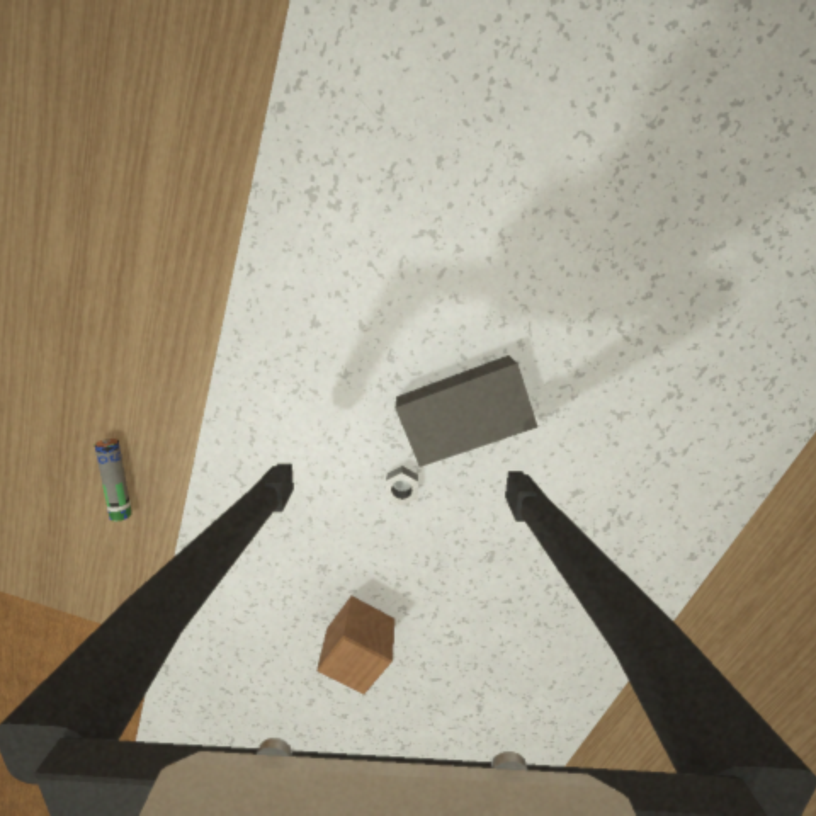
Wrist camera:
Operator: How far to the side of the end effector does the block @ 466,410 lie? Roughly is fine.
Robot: Right by 1 in.
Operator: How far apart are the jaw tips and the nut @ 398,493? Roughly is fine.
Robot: ~2 in.
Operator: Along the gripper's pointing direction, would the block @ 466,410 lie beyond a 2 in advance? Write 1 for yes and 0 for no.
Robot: 0
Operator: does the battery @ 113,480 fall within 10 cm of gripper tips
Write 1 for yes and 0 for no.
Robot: 0
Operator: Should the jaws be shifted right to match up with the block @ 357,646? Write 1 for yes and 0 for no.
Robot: 0
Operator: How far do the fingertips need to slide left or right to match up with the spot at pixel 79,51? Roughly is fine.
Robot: Left by 5 in.
